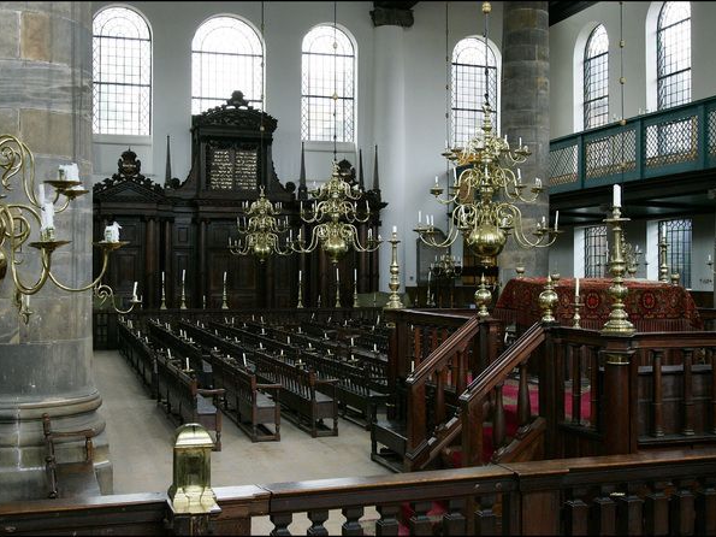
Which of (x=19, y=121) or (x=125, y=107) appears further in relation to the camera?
(x=125, y=107)

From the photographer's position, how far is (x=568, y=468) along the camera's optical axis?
3.79m

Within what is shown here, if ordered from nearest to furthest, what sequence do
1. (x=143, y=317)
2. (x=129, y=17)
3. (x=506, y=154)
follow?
(x=506, y=154), (x=143, y=317), (x=129, y=17)

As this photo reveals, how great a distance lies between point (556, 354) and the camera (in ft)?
19.6

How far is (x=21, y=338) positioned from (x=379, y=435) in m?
3.46

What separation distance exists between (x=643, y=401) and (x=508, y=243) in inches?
455

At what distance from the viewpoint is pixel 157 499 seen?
323 cm

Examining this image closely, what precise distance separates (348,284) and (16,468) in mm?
17530

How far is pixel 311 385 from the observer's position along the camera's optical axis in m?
9.24

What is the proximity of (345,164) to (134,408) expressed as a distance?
13562mm

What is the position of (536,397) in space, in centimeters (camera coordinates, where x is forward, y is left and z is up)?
(784, -171, -124)

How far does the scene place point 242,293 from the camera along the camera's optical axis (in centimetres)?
2218

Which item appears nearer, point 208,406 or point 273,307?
point 208,406

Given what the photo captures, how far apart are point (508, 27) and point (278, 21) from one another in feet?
29.9

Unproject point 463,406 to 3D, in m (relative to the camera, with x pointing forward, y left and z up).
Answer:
(5.90, -0.76, -1.00)

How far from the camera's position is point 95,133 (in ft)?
72.5

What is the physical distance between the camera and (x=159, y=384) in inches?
431

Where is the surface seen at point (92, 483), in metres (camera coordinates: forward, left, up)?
(5.19, 1.70, -1.38)

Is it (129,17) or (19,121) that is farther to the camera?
(129,17)

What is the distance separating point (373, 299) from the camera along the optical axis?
2249 cm

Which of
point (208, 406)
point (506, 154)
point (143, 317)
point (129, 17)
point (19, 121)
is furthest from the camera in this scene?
point (129, 17)

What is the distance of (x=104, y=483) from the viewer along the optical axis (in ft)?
18.8

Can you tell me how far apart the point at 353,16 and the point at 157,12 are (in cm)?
617
